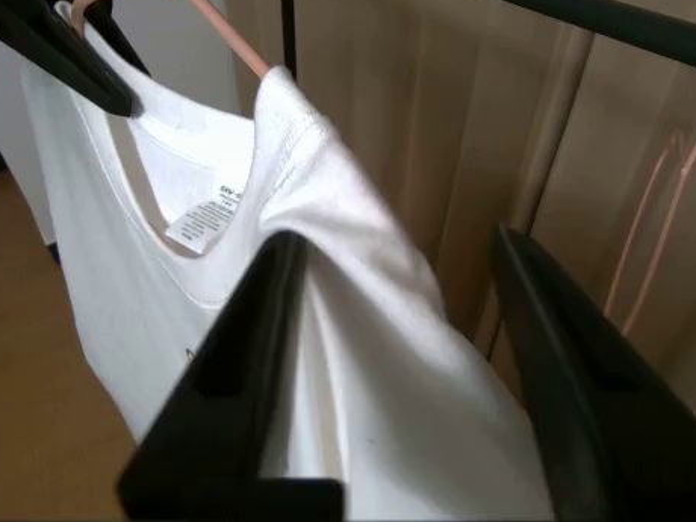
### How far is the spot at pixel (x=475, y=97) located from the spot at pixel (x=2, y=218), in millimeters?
About 2142 millimeters apart.

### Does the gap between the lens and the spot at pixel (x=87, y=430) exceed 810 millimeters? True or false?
true

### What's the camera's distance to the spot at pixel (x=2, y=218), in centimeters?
213.1 centimeters, roughly.

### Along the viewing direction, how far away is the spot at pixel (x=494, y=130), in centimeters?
Around 88.3 centimeters.

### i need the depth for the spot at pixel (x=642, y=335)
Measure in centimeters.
That's 86.8 centimeters.

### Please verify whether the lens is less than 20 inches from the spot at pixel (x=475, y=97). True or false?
false

